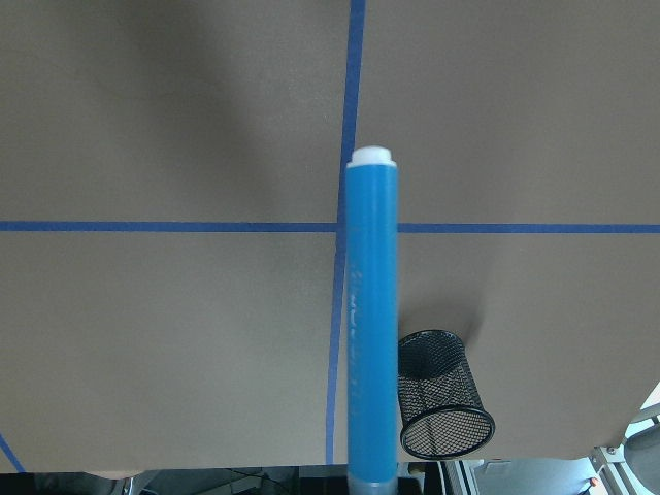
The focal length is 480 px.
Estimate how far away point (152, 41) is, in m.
0.31
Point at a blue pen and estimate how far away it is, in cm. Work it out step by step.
Pixel: (372, 169)
Opposite edges: (348, 320), (396, 320)
Span in pixels = 396 - 348 = 48 px
Physical span ≈ 1.2 cm
Distance = focal length · physical span / span in pixels = 480 · 1.2 / 48 = 12.0 cm
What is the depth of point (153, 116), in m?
0.34
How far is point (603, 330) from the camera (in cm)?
51.2
